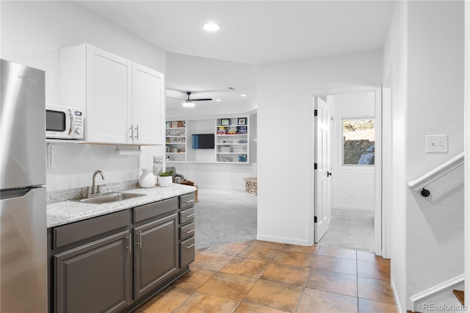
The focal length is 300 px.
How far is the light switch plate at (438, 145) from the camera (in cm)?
195.1
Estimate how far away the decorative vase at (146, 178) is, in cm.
306.6
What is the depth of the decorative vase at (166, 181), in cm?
317.6
